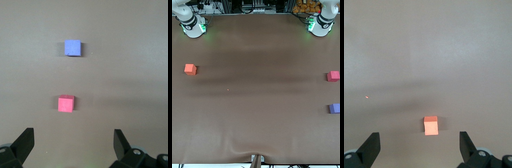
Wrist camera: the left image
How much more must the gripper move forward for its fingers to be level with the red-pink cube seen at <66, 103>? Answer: Something like 407 millimetres.
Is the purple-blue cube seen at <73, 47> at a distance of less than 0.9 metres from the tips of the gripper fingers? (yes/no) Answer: yes
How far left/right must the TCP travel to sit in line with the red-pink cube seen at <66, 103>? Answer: Something like 61 millimetres left.
